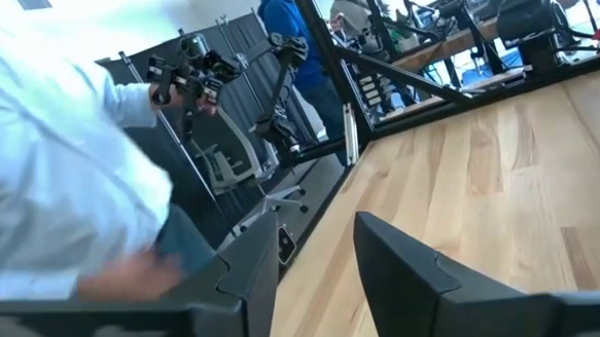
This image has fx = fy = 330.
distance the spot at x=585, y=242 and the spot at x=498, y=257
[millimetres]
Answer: around 67 millimetres
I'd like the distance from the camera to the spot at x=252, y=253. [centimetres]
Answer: around 7.6 centimetres
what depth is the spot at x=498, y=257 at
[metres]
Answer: around 0.324 metres
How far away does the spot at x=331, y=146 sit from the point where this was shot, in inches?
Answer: around 34.5 inches
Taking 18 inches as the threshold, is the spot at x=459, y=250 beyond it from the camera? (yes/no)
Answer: no
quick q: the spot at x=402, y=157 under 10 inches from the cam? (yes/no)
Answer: no
